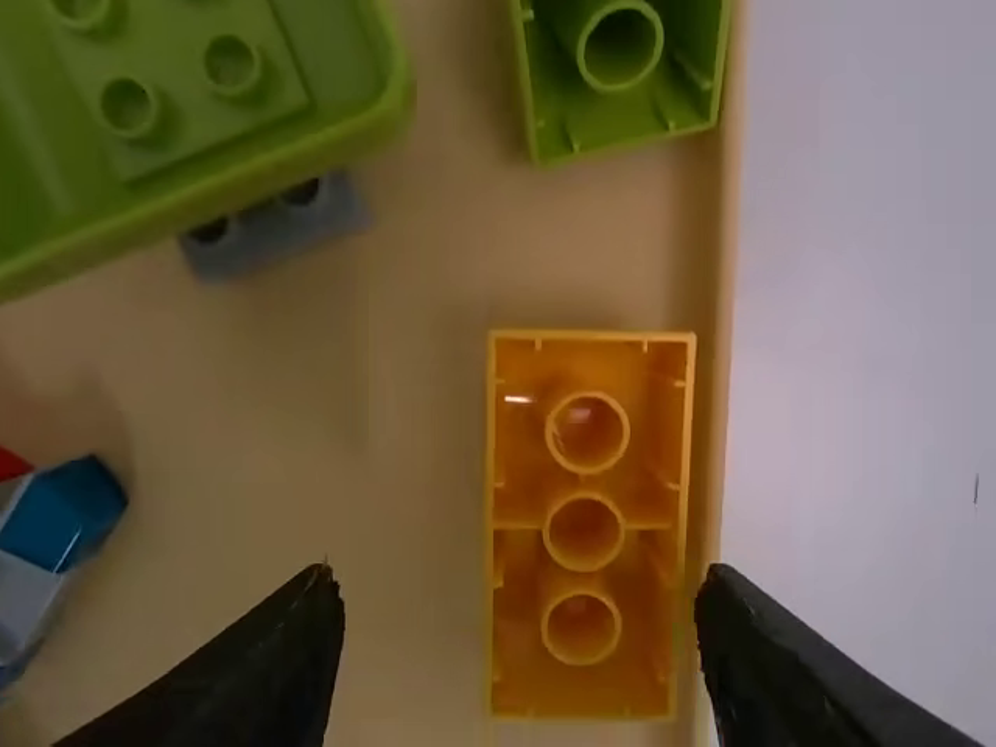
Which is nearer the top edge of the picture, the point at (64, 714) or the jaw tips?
the jaw tips
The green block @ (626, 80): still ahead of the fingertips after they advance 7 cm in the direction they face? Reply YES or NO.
NO
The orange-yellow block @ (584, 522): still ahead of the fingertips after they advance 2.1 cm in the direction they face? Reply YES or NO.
NO
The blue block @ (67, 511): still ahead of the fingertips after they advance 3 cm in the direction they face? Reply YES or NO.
NO
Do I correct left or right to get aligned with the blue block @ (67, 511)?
left
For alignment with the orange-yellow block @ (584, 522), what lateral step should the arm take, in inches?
right by 0.5
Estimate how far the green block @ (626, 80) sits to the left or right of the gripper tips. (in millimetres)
right by 18
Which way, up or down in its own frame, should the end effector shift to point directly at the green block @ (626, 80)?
up
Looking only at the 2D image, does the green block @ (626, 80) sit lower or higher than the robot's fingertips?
higher
